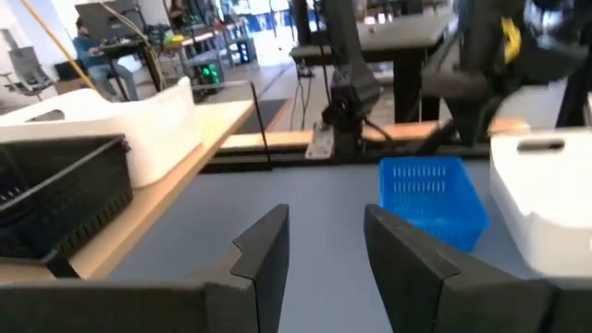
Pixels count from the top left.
How far back from the lens is the spot at pixel (273, 42)? -> 497.9 cm
How far back from the lens is the spot at pixel (280, 64)? -> 511.0 cm
How far back from the lens is the spot at pixel (331, 30)? -> 49.2 cm
